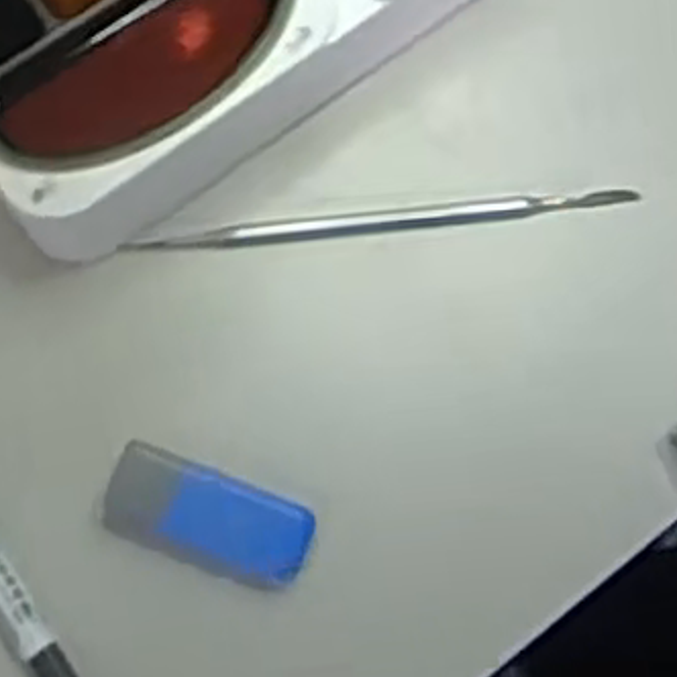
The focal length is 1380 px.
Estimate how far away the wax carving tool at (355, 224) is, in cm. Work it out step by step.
Opposite edges: (130, 247), (638, 195)
Actual size across the view ≈ 17.1 cm
Apparent size = √((638 − 130)² + (247 − 195)²) = 511 px
Distance from the camera = focal length × actual size / apparent size = 1380 × 17.1 / 511 = 46.2 cm
